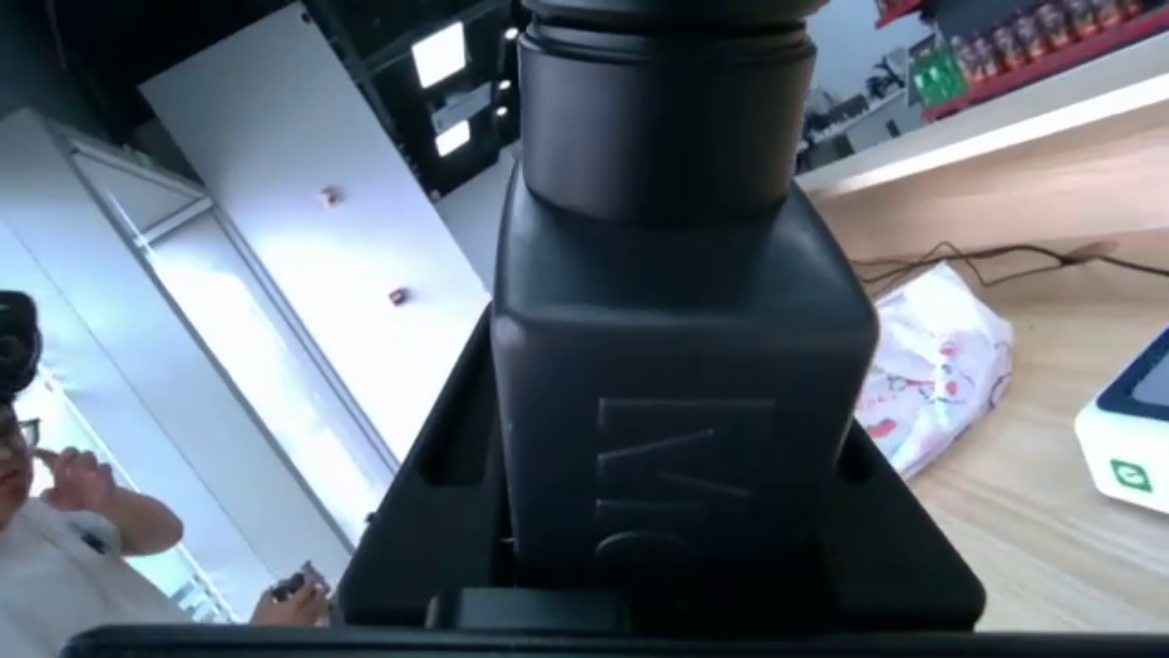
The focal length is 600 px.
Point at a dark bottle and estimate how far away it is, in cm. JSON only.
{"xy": [684, 318], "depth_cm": 5.6}
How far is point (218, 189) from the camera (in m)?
3.104
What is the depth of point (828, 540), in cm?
7.4
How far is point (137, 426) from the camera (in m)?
2.036
